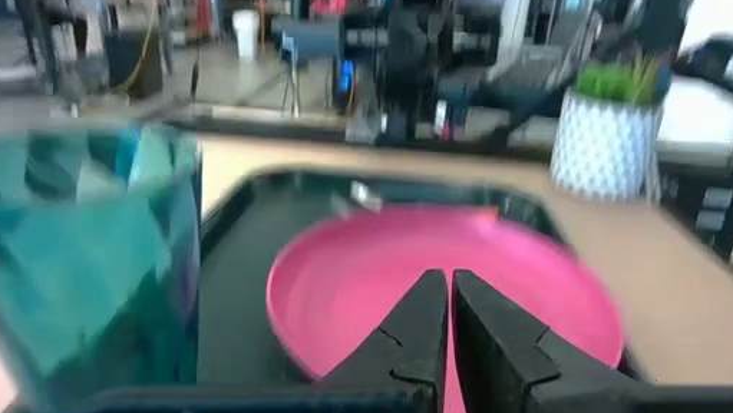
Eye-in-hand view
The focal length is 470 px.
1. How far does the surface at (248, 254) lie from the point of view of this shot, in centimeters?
43.6 centimeters
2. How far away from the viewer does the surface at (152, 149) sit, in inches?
8.4 inches
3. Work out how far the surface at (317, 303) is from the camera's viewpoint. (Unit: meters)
0.350 meters
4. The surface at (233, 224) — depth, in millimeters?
485 millimeters
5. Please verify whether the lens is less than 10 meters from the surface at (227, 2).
yes
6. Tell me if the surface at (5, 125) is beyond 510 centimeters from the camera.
no
